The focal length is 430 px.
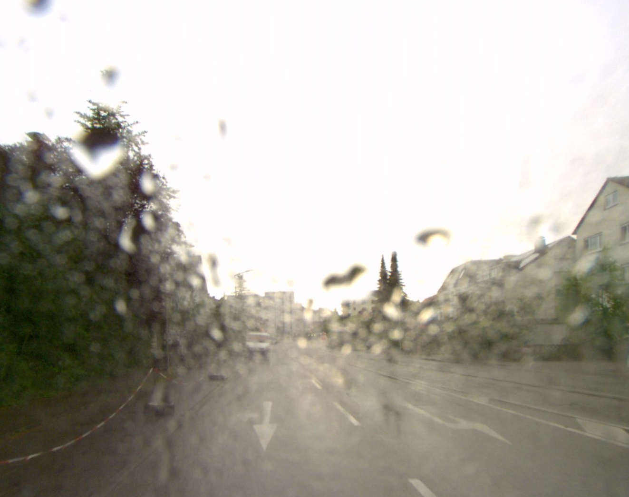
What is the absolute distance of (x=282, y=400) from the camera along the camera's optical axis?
11.3 m

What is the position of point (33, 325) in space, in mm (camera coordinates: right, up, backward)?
(-7130, -1900, -10200)

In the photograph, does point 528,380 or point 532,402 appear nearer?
point 532,402

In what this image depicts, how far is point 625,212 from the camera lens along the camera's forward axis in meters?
31.6

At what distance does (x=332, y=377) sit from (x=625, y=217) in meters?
25.0

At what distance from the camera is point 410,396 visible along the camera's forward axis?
1177 centimetres

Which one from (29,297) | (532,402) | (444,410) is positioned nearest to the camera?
(29,297)

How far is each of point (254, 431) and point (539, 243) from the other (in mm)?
47180

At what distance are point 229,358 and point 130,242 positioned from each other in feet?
61.1

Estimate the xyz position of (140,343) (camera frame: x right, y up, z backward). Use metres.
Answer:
(-7.50, -3.99, -17.51)

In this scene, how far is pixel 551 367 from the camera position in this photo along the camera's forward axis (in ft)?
66.9

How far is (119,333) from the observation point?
15.3m

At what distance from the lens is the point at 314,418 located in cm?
852

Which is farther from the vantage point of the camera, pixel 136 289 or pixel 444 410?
pixel 136 289

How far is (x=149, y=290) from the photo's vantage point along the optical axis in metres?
16.4

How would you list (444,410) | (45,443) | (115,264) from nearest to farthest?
(45,443) < (444,410) < (115,264)

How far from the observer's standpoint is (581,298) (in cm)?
2656

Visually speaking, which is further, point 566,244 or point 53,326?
point 566,244

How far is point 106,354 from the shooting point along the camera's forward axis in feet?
46.7

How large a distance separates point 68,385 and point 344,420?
912cm

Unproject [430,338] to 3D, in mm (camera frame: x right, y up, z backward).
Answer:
(11588, -9328, -44417)

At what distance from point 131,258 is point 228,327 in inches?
646

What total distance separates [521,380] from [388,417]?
30.6 ft
